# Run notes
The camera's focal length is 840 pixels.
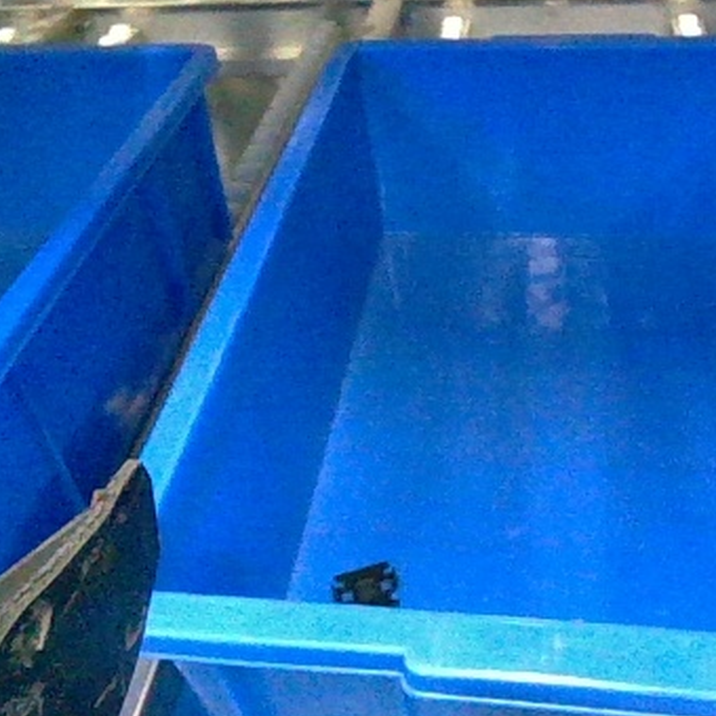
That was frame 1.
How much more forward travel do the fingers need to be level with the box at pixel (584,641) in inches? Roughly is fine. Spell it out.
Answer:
four inches
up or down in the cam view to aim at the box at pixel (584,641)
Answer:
down
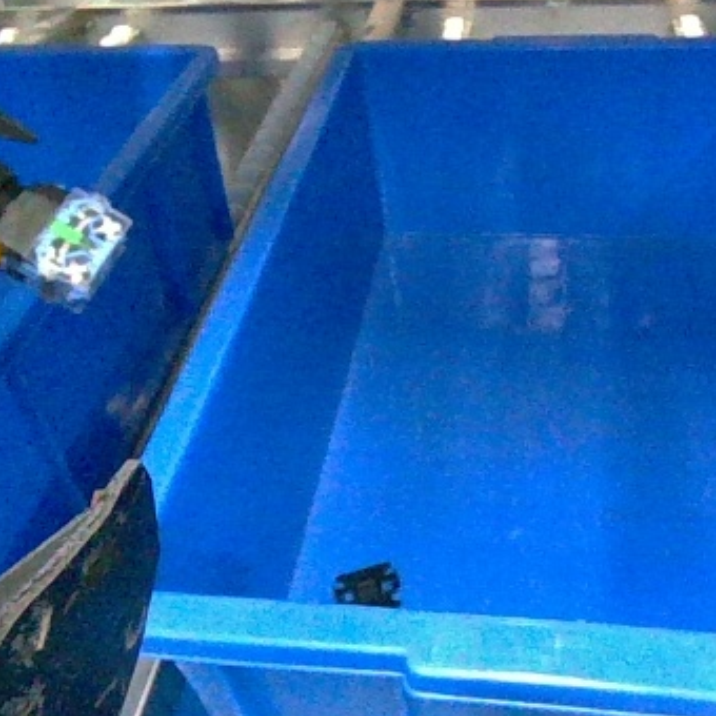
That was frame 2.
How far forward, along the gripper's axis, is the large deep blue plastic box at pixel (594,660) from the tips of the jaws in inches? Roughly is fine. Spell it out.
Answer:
four inches
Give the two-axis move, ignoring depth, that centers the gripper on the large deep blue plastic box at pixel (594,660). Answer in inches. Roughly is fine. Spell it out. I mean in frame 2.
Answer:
right two inches, down six inches
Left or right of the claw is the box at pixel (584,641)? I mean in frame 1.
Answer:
right
